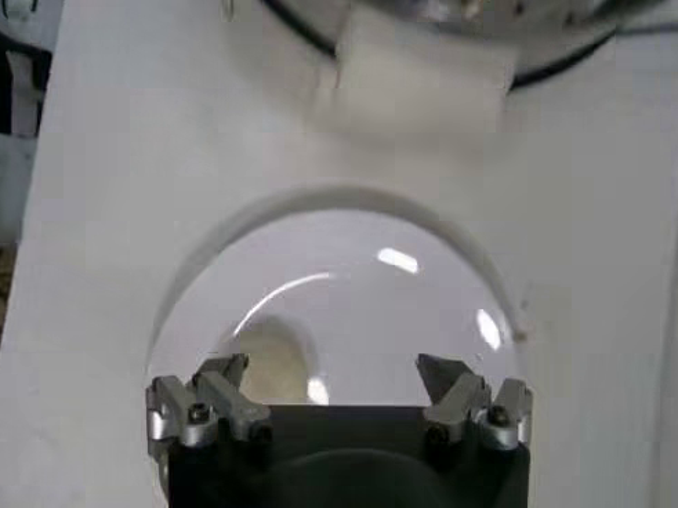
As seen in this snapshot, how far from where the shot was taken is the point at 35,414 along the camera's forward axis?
351 millimetres

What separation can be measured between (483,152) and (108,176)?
33.2 centimetres

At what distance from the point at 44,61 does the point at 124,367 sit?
0.73 metres

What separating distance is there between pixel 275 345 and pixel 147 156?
0.19 metres

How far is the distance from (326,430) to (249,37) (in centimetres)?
35.3

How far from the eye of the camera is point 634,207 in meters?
0.44

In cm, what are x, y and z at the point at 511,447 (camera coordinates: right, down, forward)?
(5.5, 6.2, 14.8)

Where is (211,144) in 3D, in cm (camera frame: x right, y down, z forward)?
(-11.0, -9.4, 38.3)

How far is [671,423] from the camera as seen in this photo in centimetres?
43.8

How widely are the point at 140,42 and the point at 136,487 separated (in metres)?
0.38

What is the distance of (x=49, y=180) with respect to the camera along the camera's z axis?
360 millimetres

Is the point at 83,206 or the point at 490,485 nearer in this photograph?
the point at 490,485

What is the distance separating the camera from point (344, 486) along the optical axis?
0.12m

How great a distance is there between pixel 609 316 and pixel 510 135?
0.19 metres

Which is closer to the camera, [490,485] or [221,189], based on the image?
[490,485]

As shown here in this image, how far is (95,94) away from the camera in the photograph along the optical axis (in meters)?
0.37

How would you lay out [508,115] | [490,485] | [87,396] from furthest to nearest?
1. [508,115]
2. [87,396]
3. [490,485]

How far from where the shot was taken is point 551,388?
16.83 inches

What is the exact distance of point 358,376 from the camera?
0.39 meters

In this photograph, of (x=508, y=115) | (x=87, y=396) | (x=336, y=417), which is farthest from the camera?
(x=508, y=115)

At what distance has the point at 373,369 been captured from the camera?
1.300ft

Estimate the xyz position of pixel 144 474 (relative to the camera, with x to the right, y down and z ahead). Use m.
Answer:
(-0.162, 0.183, 0.364)

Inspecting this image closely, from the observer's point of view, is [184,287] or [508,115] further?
[508,115]
